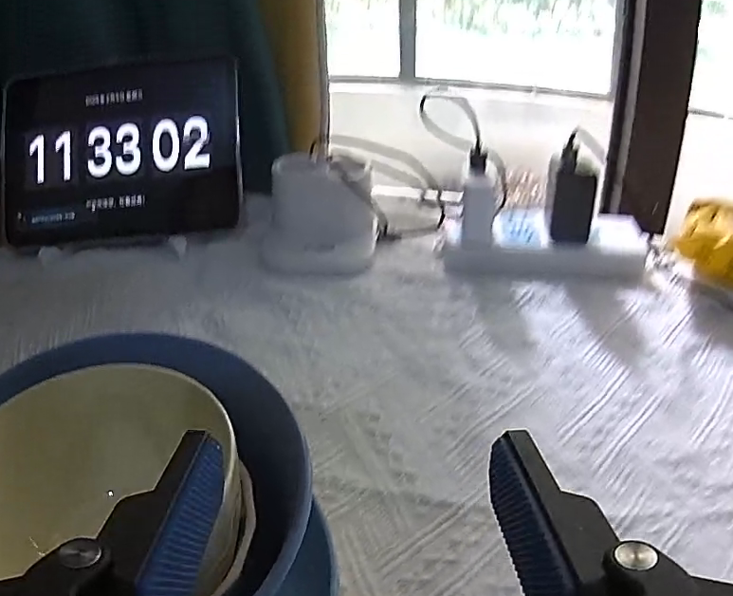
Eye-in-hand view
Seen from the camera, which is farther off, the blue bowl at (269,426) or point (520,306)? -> point (520,306)
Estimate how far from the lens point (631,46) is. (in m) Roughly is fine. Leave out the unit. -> 0.55
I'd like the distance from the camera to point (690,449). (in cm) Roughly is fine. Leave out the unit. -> 32
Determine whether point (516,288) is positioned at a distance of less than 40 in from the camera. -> yes
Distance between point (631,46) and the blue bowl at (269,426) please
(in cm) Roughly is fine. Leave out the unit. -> 57
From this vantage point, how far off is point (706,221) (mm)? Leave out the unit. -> 449
